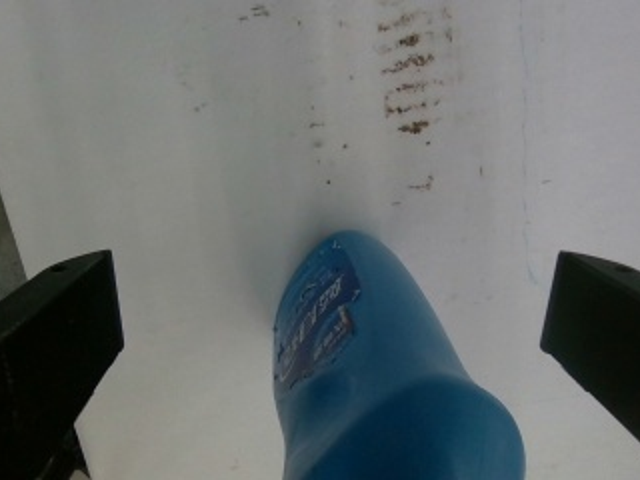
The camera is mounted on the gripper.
1. How far apart, point to point, are point (91, 429) and point (579, 41)?
A) 37.9 cm B) 72.7 cm
A)
2. Between point (91, 429) and point (351, 63), which is at greater depth?
A) point (351, 63) B) point (91, 429)
B)
3. Would you say point (57, 233) sits under 30 cm away from the camera?
A) No B) Yes
B)
4. In this picture, how far from the camera is point (291, 121)?
A) 5.8 cm B) 11.8 cm C) 24.3 cm
C)
5. How far back from the lens is point (419, 59)?
A) 13.4 cm B) 24.1 cm
B)
6. Is point (579, 41) more distant from the camera than 20 cm?
A) No B) Yes
B)
7. Estimate how far from the lens point (319, 177) is.
A) 25.2 cm B) 53.1 cm C) 12.0 cm
A)
